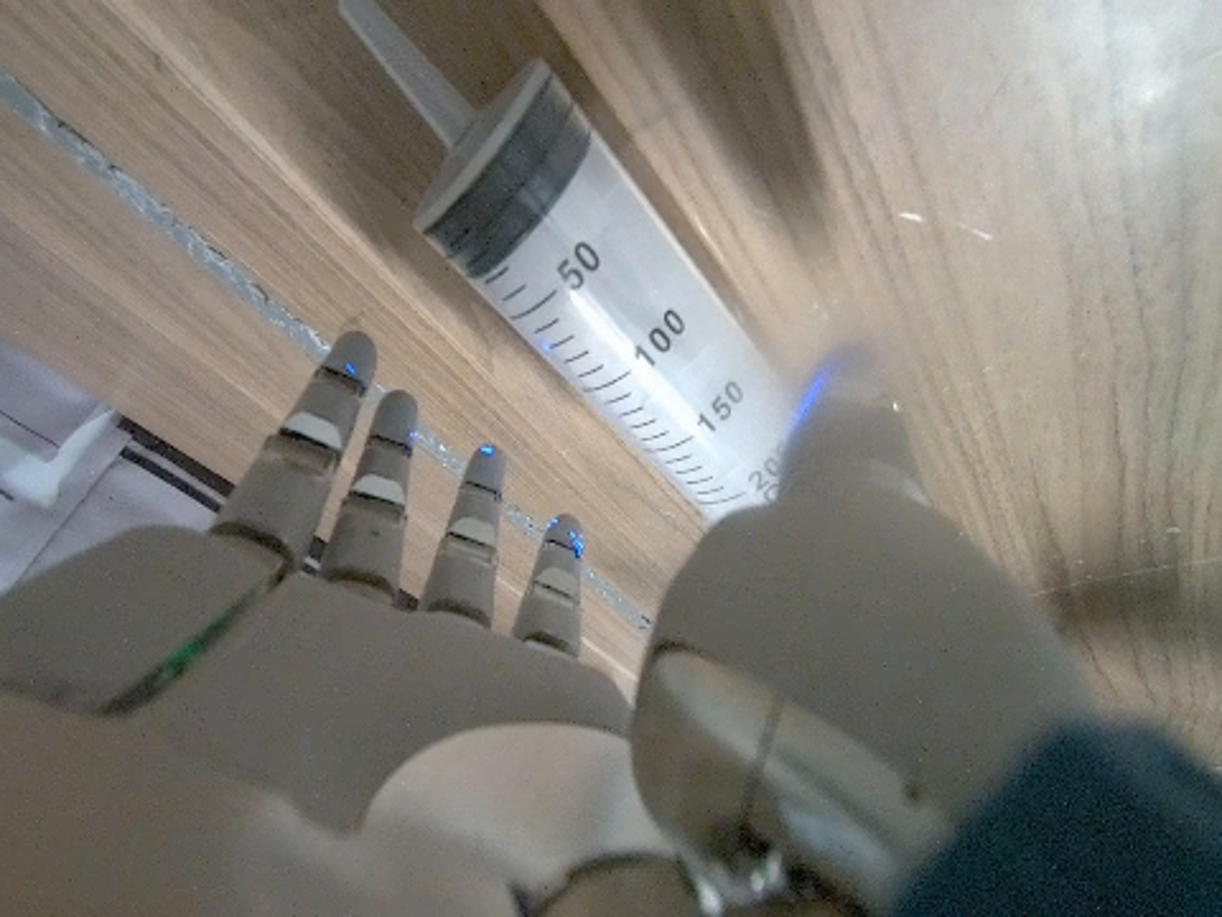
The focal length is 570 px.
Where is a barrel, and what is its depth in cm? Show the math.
Location: (599, 306)
Edge pixels: (549, 363), (686, 253)
Span in pixels = √((686 − 549)² + (363 − 253)²) = 176 px
True span ≈ 4.4 cm
Depth = focal length × true span / span in pixels = 570 × 4.4 / 176 = 14.2 cm
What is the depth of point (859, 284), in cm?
16.7
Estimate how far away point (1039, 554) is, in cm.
24.0
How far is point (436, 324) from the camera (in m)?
0.24
